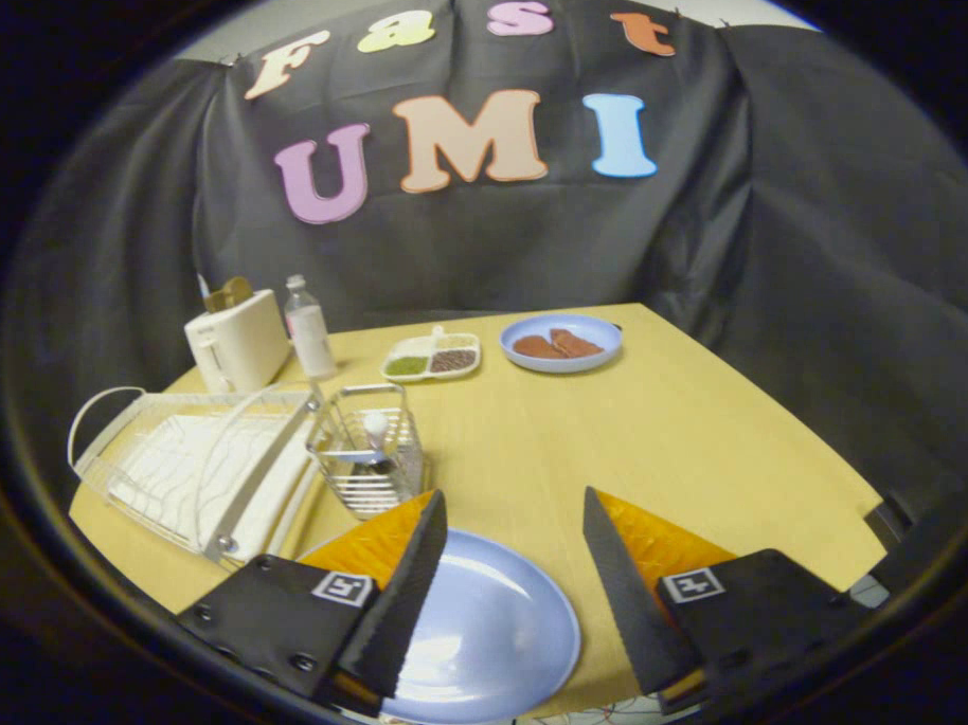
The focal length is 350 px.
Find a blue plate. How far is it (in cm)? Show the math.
Position in the image: (588, 328)
Edge pixels: (501, 343), (621, 343)
Size in the image = 621 − 501 = 120 px
Actual size ≈ 19.2 cm
Distance = focal length × actual size / size in the image = 350 × 19.2 / 120 = 56.0 cm
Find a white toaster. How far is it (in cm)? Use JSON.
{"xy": [235, 336], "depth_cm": 43.3}
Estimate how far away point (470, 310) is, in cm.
85.9
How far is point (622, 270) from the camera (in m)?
0.796
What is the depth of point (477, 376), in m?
0.500
